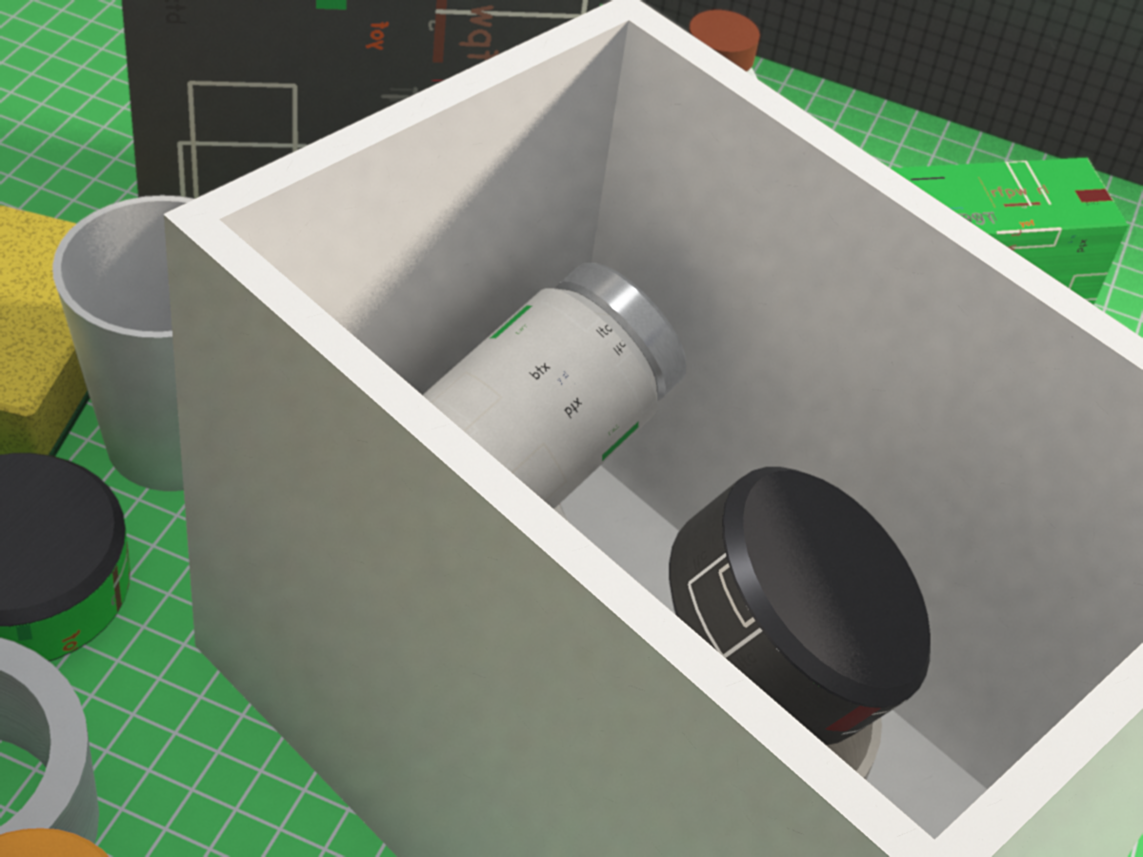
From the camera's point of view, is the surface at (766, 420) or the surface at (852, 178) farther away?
The surface at (766, 420)
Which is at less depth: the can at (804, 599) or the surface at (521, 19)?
The can at (804, 599)
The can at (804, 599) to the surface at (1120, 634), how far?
130 mm
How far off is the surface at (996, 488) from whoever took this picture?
619 mm
